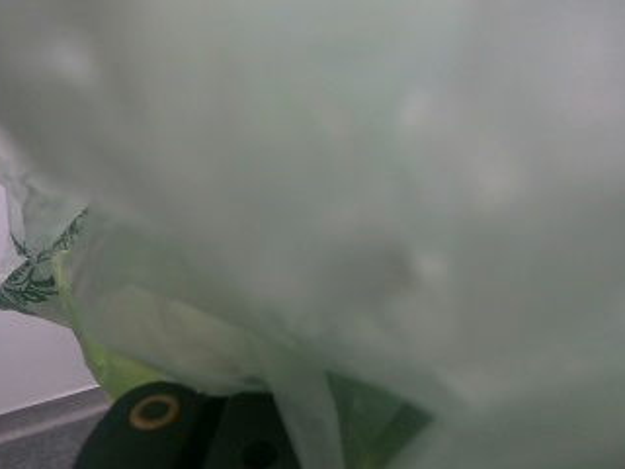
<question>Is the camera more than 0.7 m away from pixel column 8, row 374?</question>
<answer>Yes.</answer>
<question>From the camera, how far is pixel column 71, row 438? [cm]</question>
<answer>Approximately 135.1 cm.</answer>
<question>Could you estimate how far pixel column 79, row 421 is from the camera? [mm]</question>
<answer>Approximately 1425 mm.</answer>
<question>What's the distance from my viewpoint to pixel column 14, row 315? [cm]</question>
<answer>Approximately 127.6 cm.</answer>
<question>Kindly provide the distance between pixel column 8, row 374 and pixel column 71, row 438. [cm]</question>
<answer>Approximately 28.9 cm.</answer>
